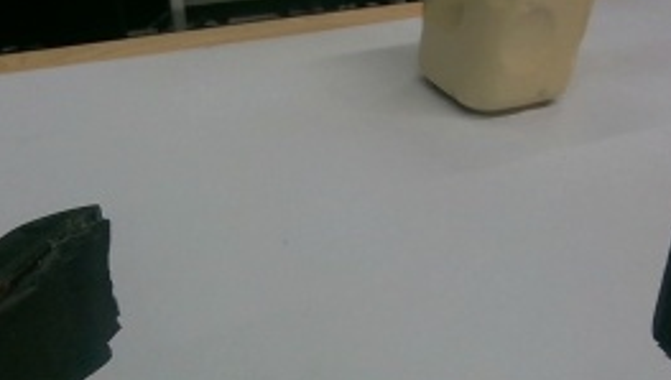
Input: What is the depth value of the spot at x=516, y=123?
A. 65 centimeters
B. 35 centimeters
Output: B
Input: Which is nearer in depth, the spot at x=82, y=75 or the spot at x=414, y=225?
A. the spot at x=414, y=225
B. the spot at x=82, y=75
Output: A
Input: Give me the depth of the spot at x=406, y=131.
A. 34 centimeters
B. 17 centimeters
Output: A
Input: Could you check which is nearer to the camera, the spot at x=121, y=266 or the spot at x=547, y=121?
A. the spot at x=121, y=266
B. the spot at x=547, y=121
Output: A
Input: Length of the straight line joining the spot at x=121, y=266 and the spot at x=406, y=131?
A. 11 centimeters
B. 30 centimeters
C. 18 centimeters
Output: C
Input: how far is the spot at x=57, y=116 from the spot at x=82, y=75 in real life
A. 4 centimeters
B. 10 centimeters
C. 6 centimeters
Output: C
